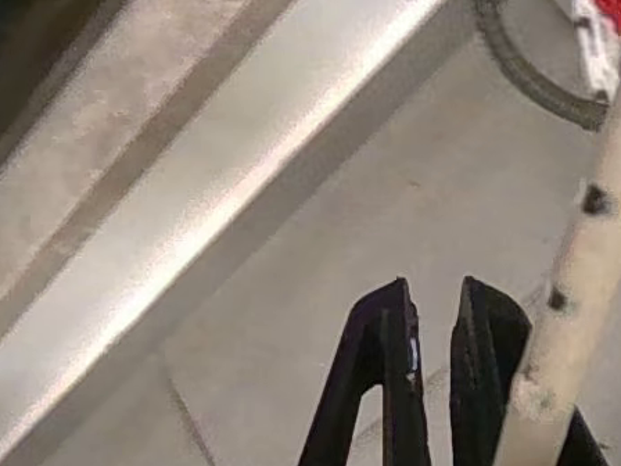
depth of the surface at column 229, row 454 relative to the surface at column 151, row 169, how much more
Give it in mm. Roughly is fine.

193mm

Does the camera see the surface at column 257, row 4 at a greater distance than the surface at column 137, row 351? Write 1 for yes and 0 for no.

0

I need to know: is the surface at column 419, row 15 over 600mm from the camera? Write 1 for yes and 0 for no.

1

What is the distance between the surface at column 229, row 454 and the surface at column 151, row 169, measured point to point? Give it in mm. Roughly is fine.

369mm

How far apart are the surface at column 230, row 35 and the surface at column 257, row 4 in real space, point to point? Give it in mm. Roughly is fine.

31mm

